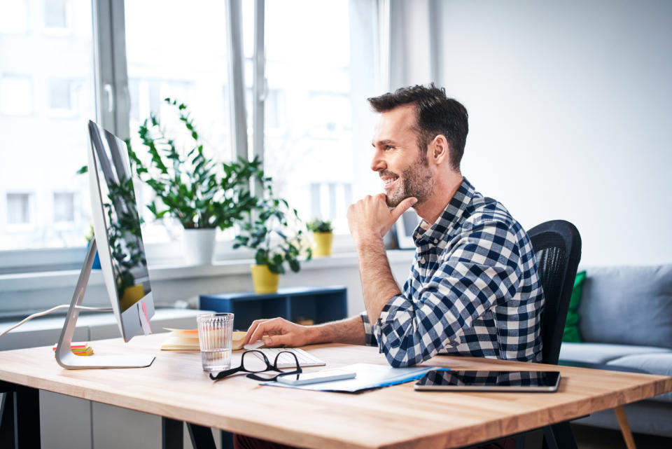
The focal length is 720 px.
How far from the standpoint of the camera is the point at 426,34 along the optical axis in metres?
4.89

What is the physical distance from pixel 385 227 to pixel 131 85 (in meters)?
2.43

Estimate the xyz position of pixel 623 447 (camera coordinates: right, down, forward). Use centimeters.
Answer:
(128, 99, 323)

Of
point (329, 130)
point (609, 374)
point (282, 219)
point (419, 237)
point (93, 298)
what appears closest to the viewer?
point (609, 374)

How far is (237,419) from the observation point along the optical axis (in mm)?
1019

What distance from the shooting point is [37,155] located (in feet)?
11.2

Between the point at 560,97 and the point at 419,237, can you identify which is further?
the point at 560,97

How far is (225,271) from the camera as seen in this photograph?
3795 mm

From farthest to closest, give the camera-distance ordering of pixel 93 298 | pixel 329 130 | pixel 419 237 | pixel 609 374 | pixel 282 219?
pixel 329 130 > pixel 282 219 > pixel 93 298 > pixel 419 237 > pixel 609 374

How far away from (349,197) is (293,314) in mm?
1168

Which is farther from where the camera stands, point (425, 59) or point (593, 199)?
point (425, 59)

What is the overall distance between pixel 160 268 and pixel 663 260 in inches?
103

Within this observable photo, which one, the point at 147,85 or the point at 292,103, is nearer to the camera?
the point at 147,85

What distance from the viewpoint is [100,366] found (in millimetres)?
1540

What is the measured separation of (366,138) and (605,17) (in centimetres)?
165

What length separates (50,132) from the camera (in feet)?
11.4

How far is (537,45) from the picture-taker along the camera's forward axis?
14.3ft

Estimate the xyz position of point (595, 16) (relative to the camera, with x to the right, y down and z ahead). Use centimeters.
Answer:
(148, -118, 412)

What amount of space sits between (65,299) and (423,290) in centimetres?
228

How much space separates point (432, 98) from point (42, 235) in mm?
2245

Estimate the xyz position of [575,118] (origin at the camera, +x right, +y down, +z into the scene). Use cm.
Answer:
(139, -62, 419)

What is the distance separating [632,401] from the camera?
1182 millimetres

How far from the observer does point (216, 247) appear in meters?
4.06
